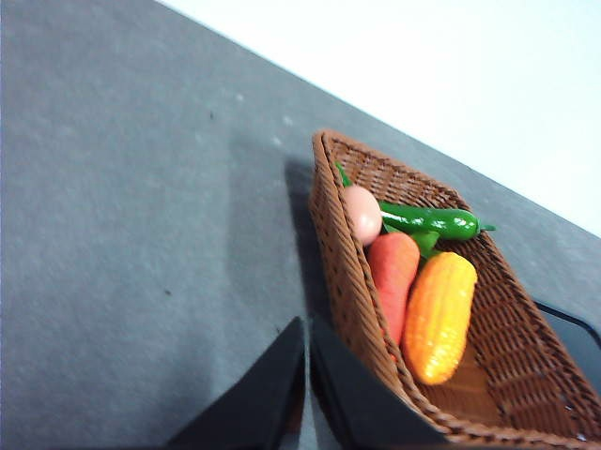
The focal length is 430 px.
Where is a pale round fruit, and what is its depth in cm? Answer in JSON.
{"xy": [362, 215], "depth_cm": 35.8}
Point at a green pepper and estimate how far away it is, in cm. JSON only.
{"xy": [431, 222], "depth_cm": 41.8}
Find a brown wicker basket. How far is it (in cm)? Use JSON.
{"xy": [526, 356], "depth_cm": 33.6}
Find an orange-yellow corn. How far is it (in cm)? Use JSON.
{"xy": [439, 317], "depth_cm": 29.2}
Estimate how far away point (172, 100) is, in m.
0.430
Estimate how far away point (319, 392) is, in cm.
10.0
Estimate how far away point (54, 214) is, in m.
0.257
